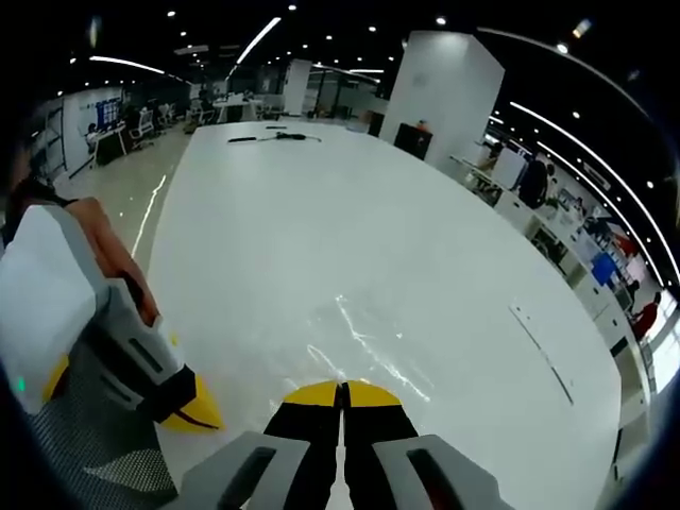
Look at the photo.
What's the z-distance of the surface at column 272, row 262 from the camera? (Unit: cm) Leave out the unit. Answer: 31
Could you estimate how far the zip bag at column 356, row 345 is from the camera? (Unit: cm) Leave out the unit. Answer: 25
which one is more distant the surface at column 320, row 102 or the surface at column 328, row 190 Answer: surface at column 320, row 102
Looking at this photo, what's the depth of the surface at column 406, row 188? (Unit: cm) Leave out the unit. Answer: 67
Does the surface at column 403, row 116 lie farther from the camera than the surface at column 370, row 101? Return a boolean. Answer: false
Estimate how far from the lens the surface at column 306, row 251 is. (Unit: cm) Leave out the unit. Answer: 34
